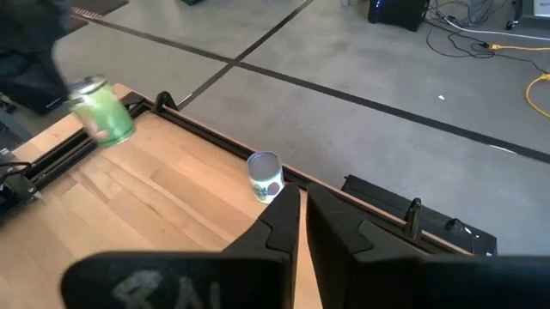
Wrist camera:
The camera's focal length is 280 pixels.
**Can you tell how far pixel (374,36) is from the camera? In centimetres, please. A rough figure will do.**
250 cm

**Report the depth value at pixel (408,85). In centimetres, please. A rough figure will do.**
202 cm

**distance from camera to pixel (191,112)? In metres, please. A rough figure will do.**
2.05 m

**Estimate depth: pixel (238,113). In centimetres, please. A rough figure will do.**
199 cm

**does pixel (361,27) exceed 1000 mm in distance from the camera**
yes

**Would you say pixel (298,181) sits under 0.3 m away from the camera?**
no

